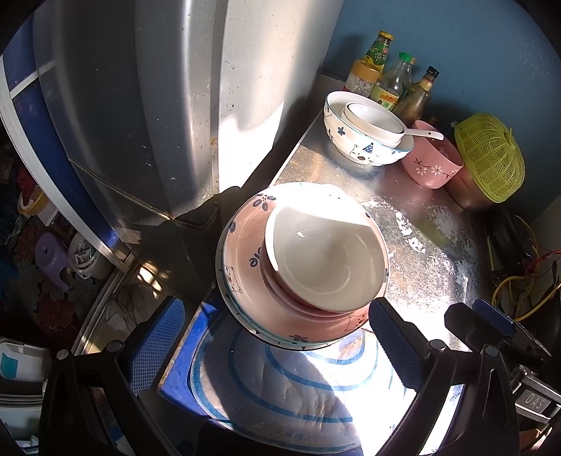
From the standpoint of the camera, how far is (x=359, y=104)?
0.39 meters

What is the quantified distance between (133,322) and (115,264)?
283 mm

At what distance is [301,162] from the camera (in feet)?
1.27

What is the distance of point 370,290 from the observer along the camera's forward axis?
6.58 inches

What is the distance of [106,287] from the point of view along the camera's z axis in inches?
33.13

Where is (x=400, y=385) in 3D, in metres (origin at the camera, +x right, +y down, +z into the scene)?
(0.171, 0.220, 0.218)

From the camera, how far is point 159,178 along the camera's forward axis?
9.35 inches

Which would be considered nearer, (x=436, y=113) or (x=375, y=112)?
(x=375, y=112)

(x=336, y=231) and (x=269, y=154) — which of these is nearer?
(x=336, y=231)

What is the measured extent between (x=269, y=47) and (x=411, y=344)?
307 millimetres

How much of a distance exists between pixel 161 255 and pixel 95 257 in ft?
1.96

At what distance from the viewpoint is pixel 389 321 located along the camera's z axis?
84 millimetres

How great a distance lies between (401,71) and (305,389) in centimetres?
62.6

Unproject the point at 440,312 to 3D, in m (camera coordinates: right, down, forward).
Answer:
(0.273, 0.142, 0.285)

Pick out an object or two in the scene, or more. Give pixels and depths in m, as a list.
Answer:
- pink bowl (433,165): 0.375 m
- bear bowl (363,137): 0.321 m

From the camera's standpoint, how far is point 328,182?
0.37m

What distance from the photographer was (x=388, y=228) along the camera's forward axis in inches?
13.82

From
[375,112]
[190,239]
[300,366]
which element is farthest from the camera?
[375,112]
